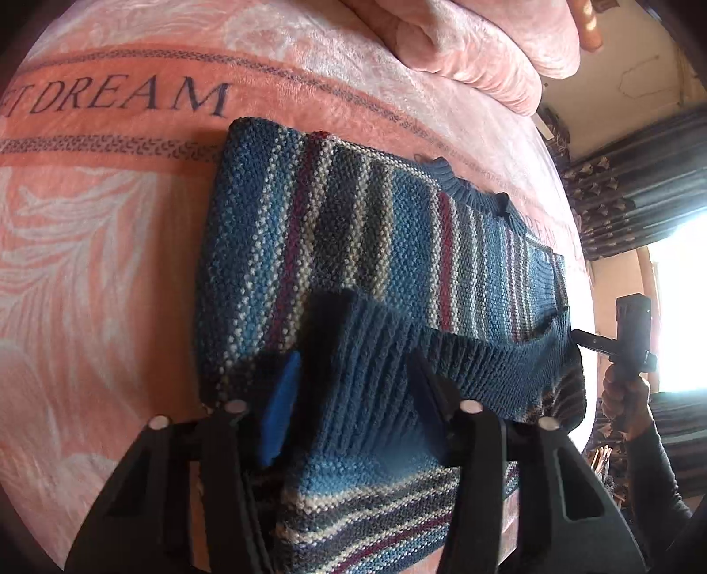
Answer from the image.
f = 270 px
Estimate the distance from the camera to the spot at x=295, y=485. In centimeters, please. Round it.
10
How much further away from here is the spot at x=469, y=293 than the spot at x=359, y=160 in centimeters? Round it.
4
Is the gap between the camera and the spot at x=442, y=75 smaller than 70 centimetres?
yes
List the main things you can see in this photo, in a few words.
Knitted garment, pink bedding, gripper jaws, hand holding a device, dark curtains, bright window
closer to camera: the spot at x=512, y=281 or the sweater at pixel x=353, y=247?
sweater at pixel x=353, y=247
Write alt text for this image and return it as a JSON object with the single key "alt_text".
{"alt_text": "A wide-angle view over gripper jaws of a partly folded knit garment on a bed, with a hand holding a dark device at the right."}
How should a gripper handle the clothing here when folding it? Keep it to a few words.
Pinch the edge gently, lift and fold slowly, avoid snagging the knit
